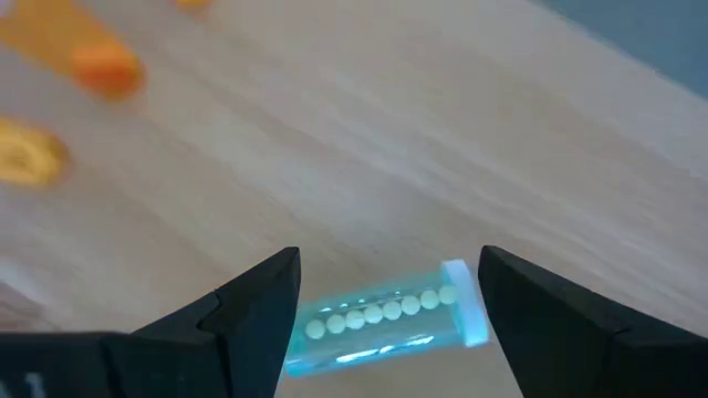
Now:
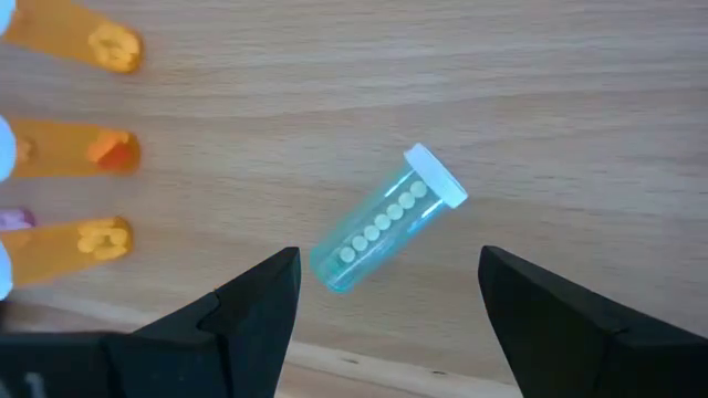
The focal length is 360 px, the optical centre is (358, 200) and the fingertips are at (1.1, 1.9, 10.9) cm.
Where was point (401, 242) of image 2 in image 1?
[390, 355]
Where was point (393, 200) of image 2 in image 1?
[394, 297]
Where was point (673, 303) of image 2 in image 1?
out of view
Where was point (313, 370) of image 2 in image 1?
out of view
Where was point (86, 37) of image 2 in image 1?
out of view
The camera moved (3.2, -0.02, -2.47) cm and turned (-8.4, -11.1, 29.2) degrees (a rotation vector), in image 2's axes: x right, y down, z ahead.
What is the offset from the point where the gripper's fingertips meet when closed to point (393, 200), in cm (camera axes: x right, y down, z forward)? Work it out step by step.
Match in image 1: (394, 297)
Lens distortion: small
With the camera's turn undone = (394, 297) rotated by (8.4, 11.1, -29.2) degrees = (494, 199)
Disparity in x = 494 - 393 = 101 px
Pixels from centre = 494 - 358 = 136 px
Depth = (focal length * move right - pixels from centre * move ahead) / disparity = (360 * 3.2 - 136 * (-2.47)) / 101 = (1152 - (-335.92)) / 101 = 1487.92 / 101 = 14.7 cm
Right of the camera = (x - centre x) * depth / focal length = (393 - 358) * 14.7 / 360 = 1.4 cm
Down from the camera = (y - centre y) * depth / focal length = (200 - 200) * 14.7 / 360 = 0.0 cm
Offset = (right, down, depth) - fingertips = (1.4, 0.0, 14.7) - (1.1, 1.9, 10.9) = (0.3, -1.9, 3.8) cm
Between the fingers? no
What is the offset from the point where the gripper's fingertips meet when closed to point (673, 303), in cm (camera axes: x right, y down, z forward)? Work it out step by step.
Match in image 1: out of view, so can't triangulate
Depth by eye ≈ 12.7 cm
Right of the camera ≈ 11.3 cm
Down from the camera ≈ 3.7 cm
Offset = (right, down, depth) - fingertips = (11.3, 3.7, 12.7) - (1.1, 1.9, 10.9) = (10.2, 1.8, 1.8) cm
Between the fingers? no
